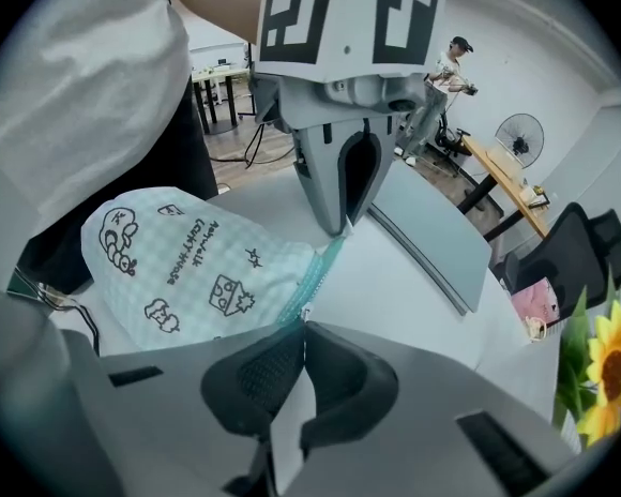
> Check which of the spot at 194,312 and the spot at 216,153 is farther from the camera.
The spot at 216,153.
> I want the one farther from the camera, the spot at 336,299 or the spot at 385,208.
The spot at 385,208.
> Estimate the camera's range to the spot at 282,146.
1589 millimetres.
> Find the distance between the spot at 336,299 and the spot at 277,231.
85 millimetres.
> Camera-to-spot at 277,231 range?
160 millimetres.
> For this image, determine the depth of the spot at 228,255.
99 millimetres.
